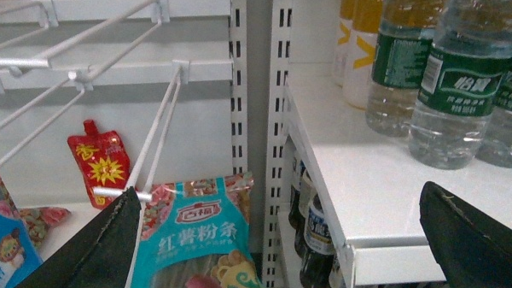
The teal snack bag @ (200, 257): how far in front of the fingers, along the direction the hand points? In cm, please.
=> 26.1 cm
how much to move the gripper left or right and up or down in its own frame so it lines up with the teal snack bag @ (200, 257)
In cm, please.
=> 7.4 cm to the left, 34.6 cm down
